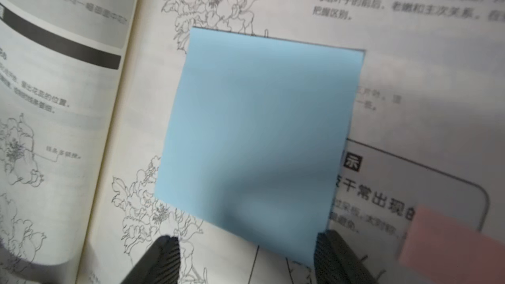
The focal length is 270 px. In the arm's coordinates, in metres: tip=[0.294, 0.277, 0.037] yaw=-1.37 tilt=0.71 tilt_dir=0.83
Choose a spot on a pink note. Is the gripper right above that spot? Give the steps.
Pink note: at (491, 269)
Spot straight below the gripper: (264, 242)
Gap right in the image: about 0.070 m
Gap up in the image: about 0.005 m, after correcting for the viewing angle (in raw pixels, the point is below the landing spot)
Image right, in the arm's axes = (cos(yaw), sin(yaw)) = (cos(-1.37), sin(-1.37)) = (0.199, -0.980)
Image up, in the arm's axes = (-sin(yaw), cos(yaw)) = (0.980, 0.199)
Move = gap right * image right + gap up * image up = 0.070 * (0.199, -0.980) + 0.005 * (0.980, 0.199) = (0.019, -0.068) m
New position = tip + move = (0.294, 0.277) + (0.019, -0.068) = (0.313, 0.209) m
Distance to move = sqrt(0.019^2 + (-0.068)^2) = 0.071 m
Lined up (within 0.02 m)? 0.071 >= 0.02, so no
